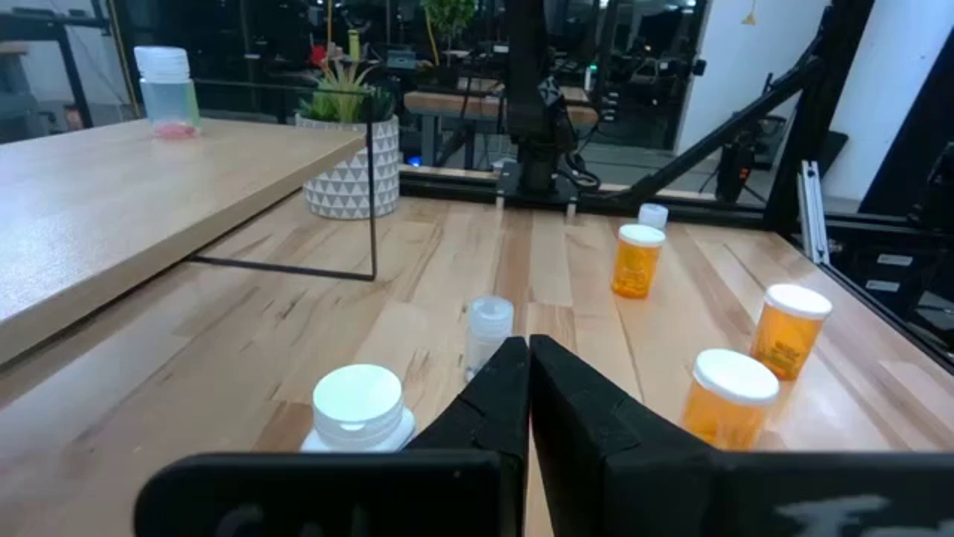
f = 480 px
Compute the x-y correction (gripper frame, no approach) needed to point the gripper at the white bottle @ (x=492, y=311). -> Move the gripper 3 millimetres left and 84 millimetres down.
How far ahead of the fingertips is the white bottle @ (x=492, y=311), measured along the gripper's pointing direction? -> Around 212 millimetres to go.
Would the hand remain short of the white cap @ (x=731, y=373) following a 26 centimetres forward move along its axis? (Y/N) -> N
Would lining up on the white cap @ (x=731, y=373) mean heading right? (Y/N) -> Y
